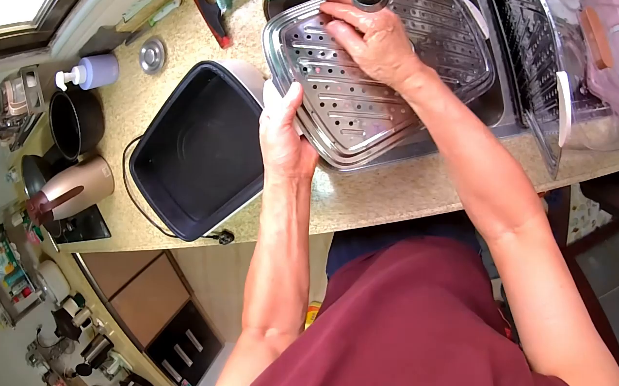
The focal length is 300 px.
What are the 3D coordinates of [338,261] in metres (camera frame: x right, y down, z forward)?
(0.065, 0.155, 0.661)

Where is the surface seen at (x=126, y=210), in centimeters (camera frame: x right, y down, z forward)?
(-57.2, 6.2, 81.1)

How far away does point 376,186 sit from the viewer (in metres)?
0.55

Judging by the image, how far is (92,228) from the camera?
1989 mm

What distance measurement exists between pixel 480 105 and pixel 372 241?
15.09 inches

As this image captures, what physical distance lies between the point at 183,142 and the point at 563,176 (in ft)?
2.51

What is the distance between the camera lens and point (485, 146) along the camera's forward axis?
28.4 cm

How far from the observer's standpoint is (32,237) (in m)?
1.29

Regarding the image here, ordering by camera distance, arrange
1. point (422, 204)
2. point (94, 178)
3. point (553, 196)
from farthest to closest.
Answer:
1. point (553, 196)
2. point (94, 178)
3. point (422, 204)

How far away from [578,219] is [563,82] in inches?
57.78

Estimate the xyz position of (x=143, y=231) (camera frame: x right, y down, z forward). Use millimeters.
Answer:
(-515, 126, 824)

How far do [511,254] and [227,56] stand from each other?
1.837 feet

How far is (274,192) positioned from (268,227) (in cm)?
4.5

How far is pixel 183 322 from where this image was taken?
1.98m

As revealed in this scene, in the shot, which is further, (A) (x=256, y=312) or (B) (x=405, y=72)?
(A) (x=256, y=312)

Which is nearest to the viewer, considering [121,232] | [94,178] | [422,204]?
[422,204]

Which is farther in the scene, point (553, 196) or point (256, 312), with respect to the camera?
point (553, 196)

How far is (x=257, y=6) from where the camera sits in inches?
18.13

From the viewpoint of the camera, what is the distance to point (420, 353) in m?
0.22

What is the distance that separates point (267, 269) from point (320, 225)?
0.846 ft

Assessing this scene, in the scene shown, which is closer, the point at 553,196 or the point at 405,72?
the point at 405,72

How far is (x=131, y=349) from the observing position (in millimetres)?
1534

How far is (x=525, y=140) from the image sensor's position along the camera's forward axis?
1.386 feet
